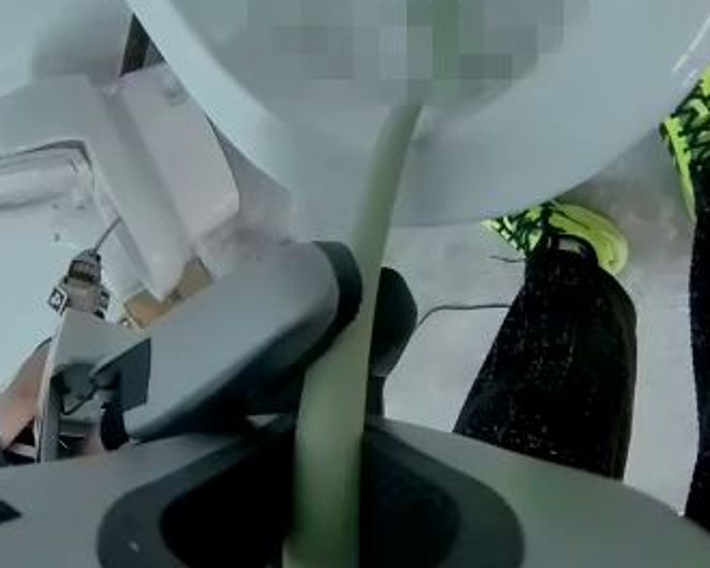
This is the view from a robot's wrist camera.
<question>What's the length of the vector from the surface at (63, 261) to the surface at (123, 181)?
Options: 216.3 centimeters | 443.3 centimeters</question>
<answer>216.3 centimeters</answer>
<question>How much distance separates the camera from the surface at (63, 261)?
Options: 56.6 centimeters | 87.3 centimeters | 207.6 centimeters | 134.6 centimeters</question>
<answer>207.6 centimeters</answer>
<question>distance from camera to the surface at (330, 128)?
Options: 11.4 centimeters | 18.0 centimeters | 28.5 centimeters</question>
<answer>18.0 centimeters</answer>
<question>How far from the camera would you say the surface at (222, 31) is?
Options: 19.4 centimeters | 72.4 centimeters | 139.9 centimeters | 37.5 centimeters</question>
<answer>19.4 centimeters</answer>
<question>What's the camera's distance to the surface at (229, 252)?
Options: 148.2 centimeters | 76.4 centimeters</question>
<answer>148.2 centimeters</answer>
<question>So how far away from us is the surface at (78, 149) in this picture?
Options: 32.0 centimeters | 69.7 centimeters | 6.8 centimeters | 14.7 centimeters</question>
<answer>69.7 centimeters</answer>
